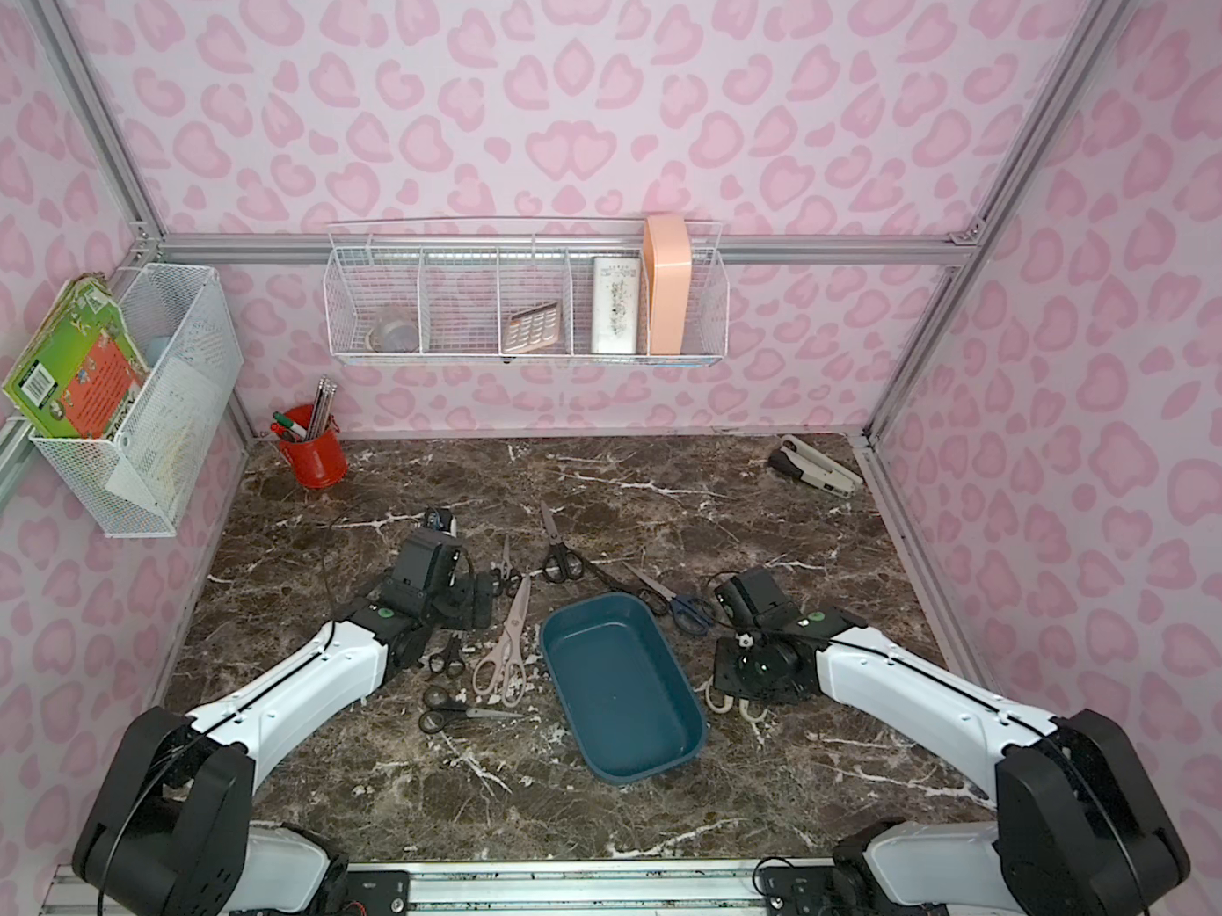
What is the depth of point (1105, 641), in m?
0.799
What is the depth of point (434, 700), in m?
0.915
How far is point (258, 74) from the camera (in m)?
0.816
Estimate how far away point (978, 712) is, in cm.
48.8
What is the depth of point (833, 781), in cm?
83.8
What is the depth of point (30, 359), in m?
0.664
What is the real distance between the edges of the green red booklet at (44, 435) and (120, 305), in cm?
18.3
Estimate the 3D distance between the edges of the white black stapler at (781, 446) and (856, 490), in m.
0.143
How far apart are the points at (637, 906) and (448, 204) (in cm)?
94.2
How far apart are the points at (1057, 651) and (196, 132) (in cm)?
132.3
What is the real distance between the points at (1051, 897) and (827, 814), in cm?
40.8
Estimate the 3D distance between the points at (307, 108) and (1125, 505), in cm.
111.2
